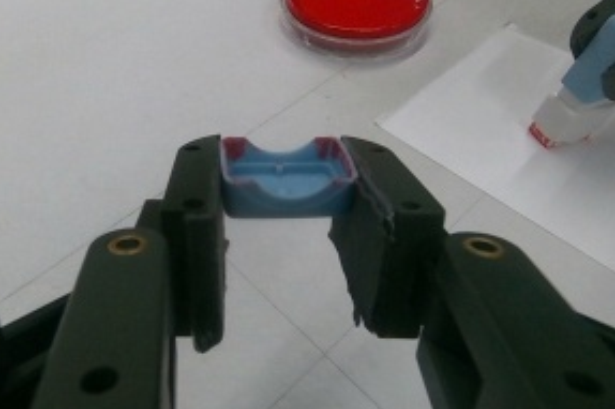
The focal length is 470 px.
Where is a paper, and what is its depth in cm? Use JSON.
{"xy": [609, 191], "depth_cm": 18.5}
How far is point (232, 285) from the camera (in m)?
0.166
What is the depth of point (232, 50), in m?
0.245
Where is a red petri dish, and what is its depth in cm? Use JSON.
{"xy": [354, 3], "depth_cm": 24.4}
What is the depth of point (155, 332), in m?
0.060
